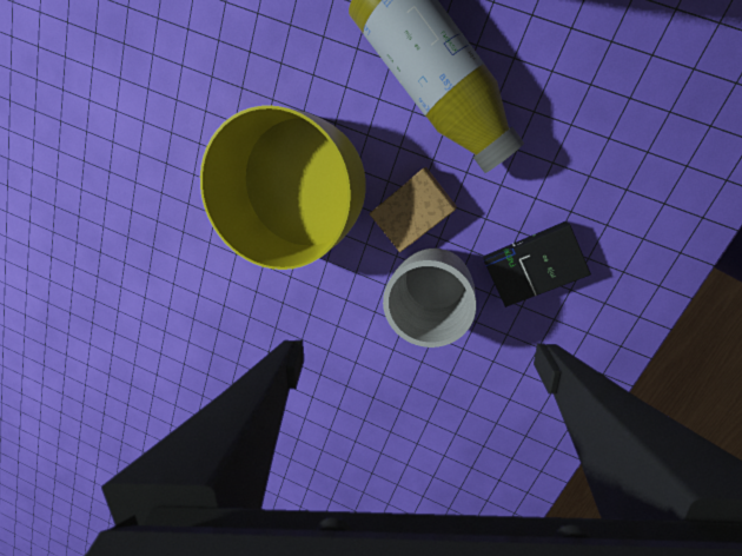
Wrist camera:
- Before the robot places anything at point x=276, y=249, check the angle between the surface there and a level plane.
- roughly 86°
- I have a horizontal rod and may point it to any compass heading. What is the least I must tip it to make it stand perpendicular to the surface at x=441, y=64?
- roughly 84°
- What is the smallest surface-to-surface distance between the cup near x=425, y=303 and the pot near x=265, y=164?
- roughly 0.043 metres
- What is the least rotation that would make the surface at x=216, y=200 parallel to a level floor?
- roughly 89°
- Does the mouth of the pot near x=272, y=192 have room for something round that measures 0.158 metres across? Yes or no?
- no
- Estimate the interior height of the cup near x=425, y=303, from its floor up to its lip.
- roughly 0.052 metres
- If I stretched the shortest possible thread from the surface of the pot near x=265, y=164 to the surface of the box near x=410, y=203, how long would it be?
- roughly 0.007 metres
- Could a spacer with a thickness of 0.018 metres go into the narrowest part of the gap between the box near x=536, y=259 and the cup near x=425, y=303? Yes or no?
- no
